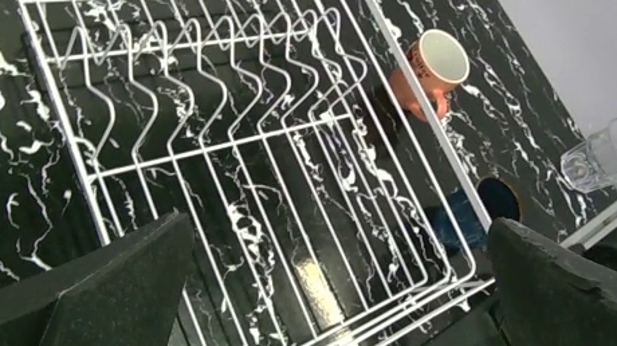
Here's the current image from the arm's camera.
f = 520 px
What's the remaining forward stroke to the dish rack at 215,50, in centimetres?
Looks like 35.8 cm.

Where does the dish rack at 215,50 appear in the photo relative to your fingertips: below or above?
In the photo, the dish rack at 215,50 is above the fingertips.

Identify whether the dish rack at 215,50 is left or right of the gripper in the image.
Left, I think.

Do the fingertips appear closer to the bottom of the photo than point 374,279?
No.

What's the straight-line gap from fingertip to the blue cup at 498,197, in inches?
I estimate 17.5 in.

